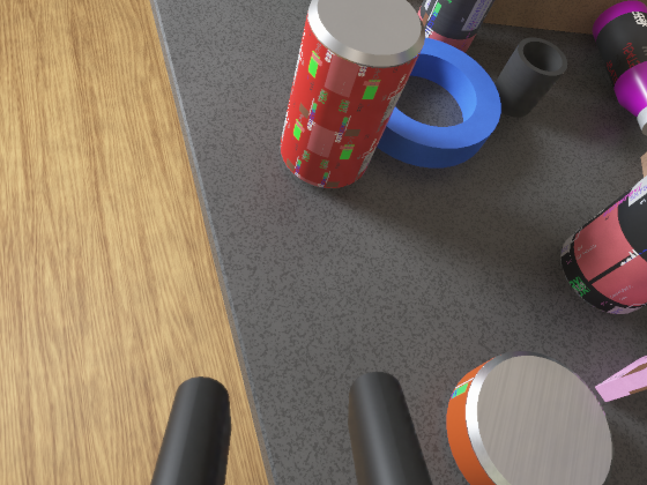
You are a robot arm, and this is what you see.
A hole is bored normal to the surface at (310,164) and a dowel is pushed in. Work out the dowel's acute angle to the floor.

0 degrees

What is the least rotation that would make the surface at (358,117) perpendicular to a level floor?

0 degrees

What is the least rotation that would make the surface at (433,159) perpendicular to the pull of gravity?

90 degrees

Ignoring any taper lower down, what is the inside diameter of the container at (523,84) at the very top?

0.03m

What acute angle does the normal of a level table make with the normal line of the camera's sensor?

31 degrees

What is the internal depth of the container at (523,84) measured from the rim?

0.05m

